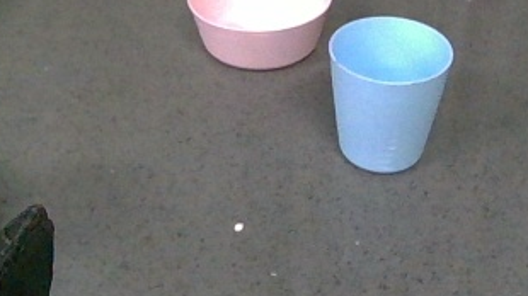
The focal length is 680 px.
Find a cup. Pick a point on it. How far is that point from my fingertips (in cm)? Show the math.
Where the fingertips would meet: at (327, 221), depth ≈ 10.0 cm
Cup: at (389, 60), depth ≈ 46.2 cm
Ahead = object depth - fingertip depth = 46.2 - 10.0 = 36.2 cm
Right of the fingertips ≈ 7.0 cm
Down from the fingertips ≈ -2.9 cm
Distance = √(ahead² + right² + down²) = √(36.2² + 7.0² + (-2.9)²) = 37.0 cm
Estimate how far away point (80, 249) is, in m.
0.393
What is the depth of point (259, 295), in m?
0.365
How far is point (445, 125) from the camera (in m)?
0.488
